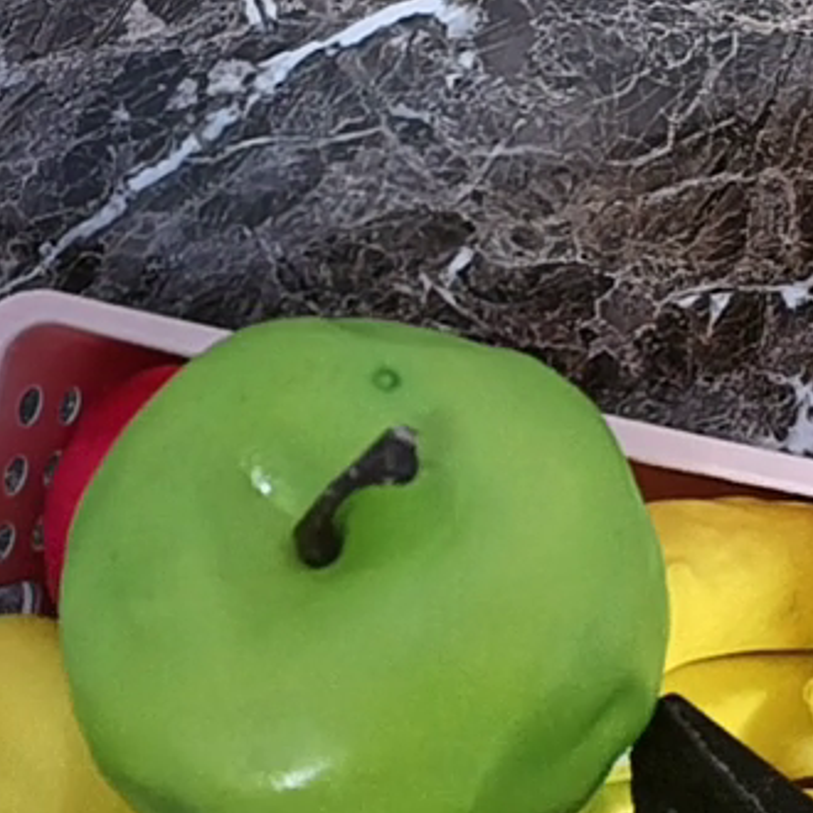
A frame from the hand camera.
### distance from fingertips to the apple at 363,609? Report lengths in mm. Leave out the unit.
29

